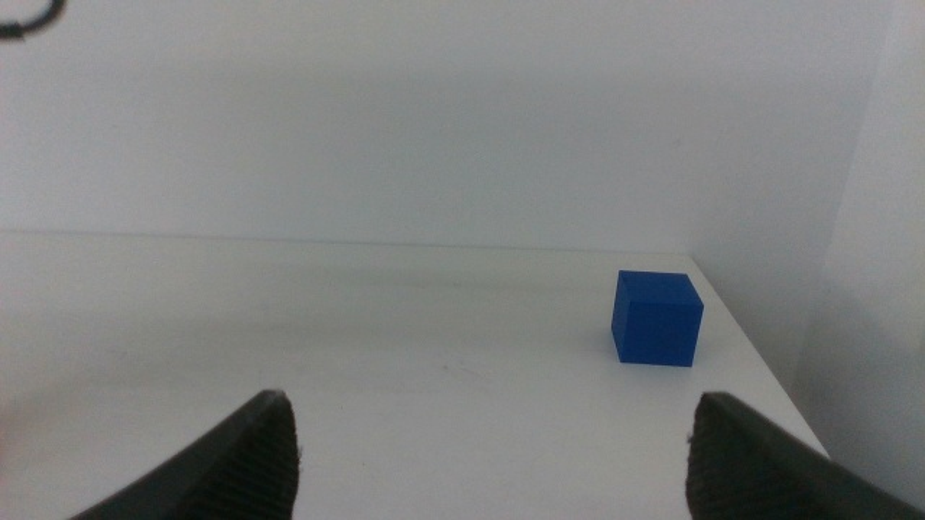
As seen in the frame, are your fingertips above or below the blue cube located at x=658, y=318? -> In the frame, the fingertips are below the blue cube located at x=658, y=318.
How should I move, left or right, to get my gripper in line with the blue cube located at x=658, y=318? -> Right!
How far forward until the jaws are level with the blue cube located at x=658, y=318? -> It's 32.8 cm.
